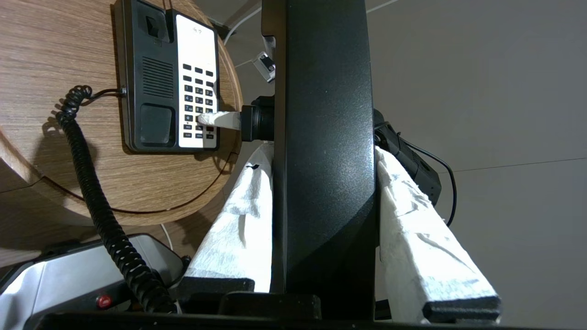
Report the depth value at point (246, 86). (in cm) Leave out the unit.
120.5

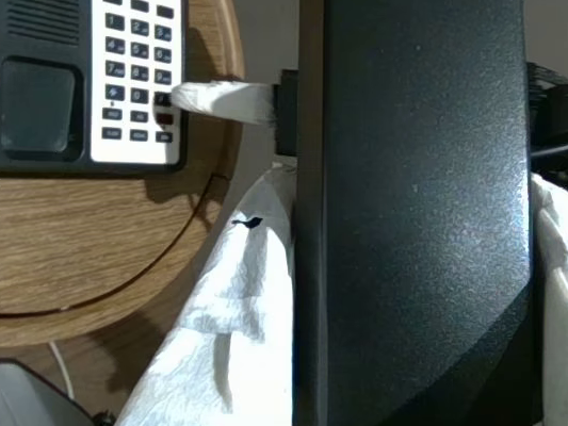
Report the depth value at point (95, 81). (in cm) Leave out the unit.
45.6

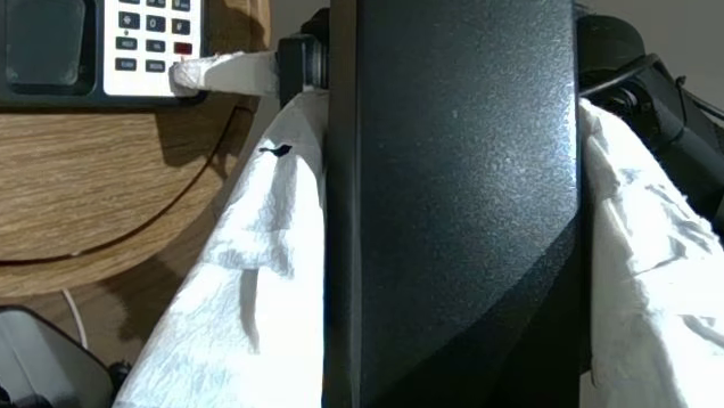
Report the depth value at point (536, 306). (in cm) Leave out the unit.
9.3

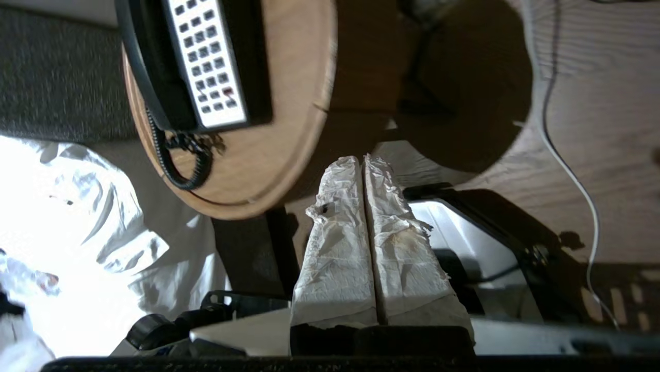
Report the depth value at point (156, 151). (in cm) Leave out the unit.
49.1

